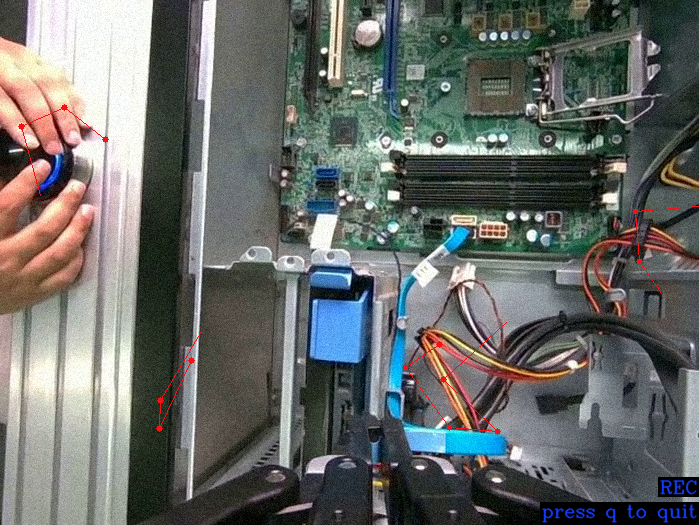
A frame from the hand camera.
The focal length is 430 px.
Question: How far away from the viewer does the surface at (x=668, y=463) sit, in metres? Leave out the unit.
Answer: 0.229

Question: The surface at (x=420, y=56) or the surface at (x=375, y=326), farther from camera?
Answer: surface at (x=420, y=56)

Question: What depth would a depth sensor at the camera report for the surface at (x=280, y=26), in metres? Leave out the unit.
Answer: 0.328

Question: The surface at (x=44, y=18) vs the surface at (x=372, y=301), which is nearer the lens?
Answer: surface at (x=372, y=301)

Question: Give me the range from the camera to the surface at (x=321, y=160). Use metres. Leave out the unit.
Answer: 0.332

